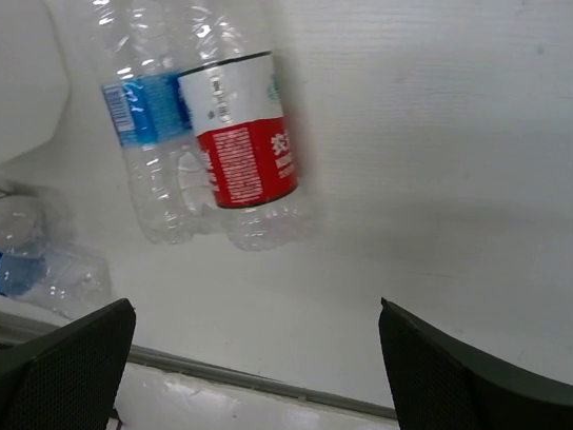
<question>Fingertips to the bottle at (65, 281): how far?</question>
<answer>416 millimeters</answer>
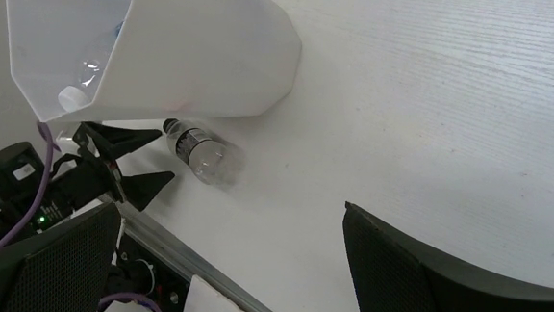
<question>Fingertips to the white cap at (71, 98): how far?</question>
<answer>275 millimeters</answer>
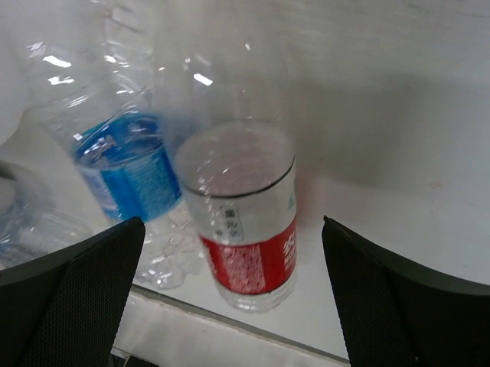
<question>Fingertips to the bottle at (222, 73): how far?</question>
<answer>78 millimeters</answer>
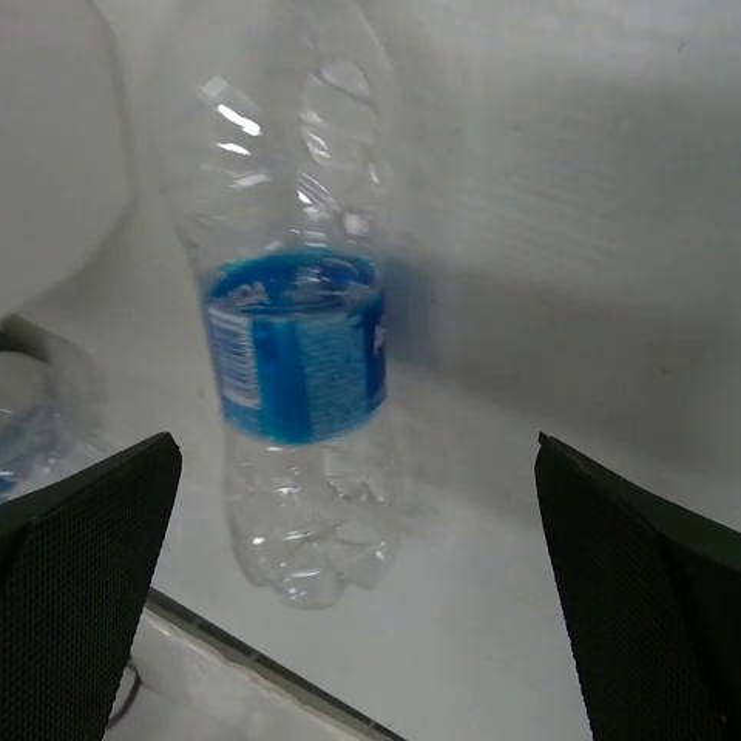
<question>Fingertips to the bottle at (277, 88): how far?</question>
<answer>120 millimeters</answer>
